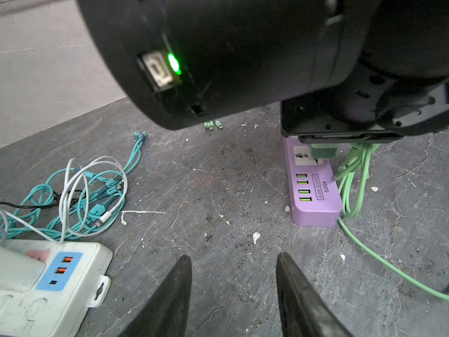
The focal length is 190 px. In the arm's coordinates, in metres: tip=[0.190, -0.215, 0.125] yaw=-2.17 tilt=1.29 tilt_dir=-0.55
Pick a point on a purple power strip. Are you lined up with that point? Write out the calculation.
Purple power strip: pixel (317, 201)
Spot straight below the gripper: (249, 316)
Offset right in the image ≈ 0.082 m
Offset up in the image ≈ 0.085 m
Image right, in the arm's axes = (cos(yaw), sin(yaw)) = (cos(-2.17), sin(-2.17)) = (-0.564, -0.826)
Image up, in the arm's axes = (-sin(yaw), cos(yaw)) = (0.826, -0.564)
Move = offset right * image right + offset up * image up = 0.082 * (-0.564, -0.826) + 0.085 * (0.826, -0.564) = (0.024, -0.116) m
New position = tip + move = (0.190, -0.215) + (0.024, -0.116) = (0.214, -0.331) m
Distance to move = sqrt(0.024^2 + (-0.116)^2) = 0.118 m
Lined up (within 0.02 m)? 0.118 >= 0.02, so no
